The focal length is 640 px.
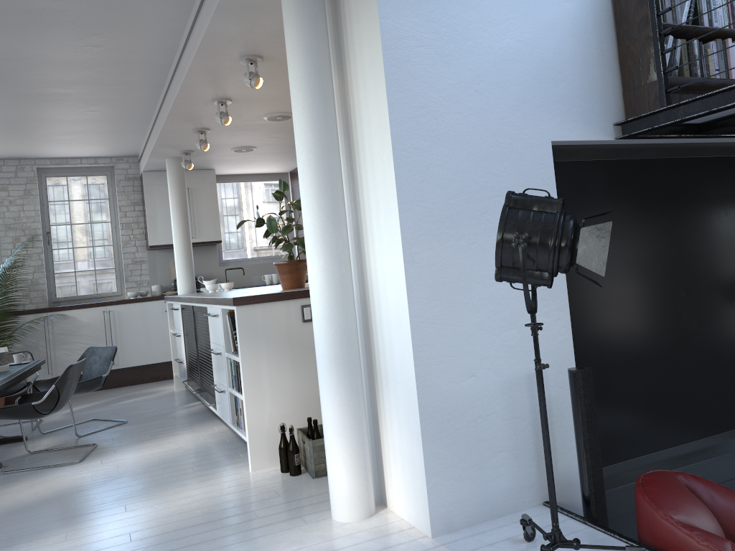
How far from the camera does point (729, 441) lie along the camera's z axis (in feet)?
13.3

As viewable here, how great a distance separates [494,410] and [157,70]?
4439 millimetres

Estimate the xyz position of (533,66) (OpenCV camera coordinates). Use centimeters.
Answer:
(90, -100, 346)

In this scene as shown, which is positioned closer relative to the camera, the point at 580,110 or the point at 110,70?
the point at 580,110

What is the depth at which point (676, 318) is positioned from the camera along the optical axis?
12.9 ft

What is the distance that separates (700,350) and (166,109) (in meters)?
5.13

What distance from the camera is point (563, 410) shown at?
11.1 ft

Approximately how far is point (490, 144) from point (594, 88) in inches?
32.1

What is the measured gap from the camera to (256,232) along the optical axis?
406 inches

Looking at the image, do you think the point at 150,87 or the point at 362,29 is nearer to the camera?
the point at 362,29

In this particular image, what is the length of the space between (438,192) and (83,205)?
7627mm

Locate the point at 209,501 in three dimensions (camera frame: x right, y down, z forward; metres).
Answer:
(-0.95, 1.52, 3.84)

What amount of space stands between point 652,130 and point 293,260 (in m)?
2.79

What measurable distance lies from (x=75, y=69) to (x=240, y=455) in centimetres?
362

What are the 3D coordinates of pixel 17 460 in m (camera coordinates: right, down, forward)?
(-2.91, 1.76, 5.29)

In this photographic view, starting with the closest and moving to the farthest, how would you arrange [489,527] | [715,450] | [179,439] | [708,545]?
[708,545]
[489,527]
[715,450]
[179,439]

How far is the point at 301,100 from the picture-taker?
339cm

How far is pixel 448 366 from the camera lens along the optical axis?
123 inches

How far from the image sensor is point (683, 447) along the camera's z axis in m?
3.88

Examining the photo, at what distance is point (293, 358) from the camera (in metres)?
4.52

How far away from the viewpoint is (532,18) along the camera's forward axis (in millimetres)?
3474

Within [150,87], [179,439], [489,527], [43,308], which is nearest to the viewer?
[489,527]

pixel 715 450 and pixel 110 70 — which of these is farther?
pixel 110 70
